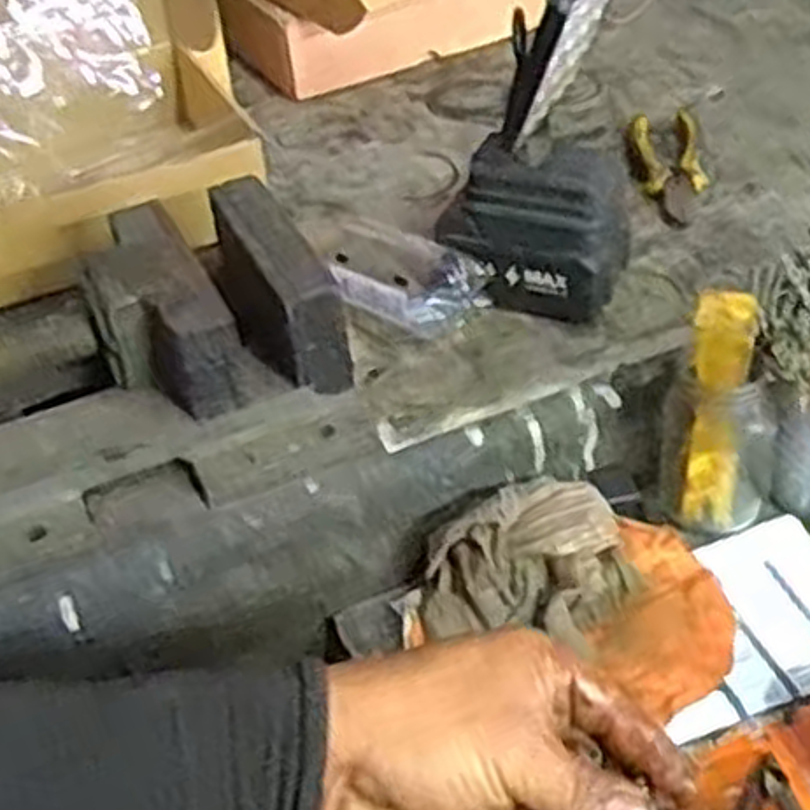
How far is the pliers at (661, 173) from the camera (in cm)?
89.3
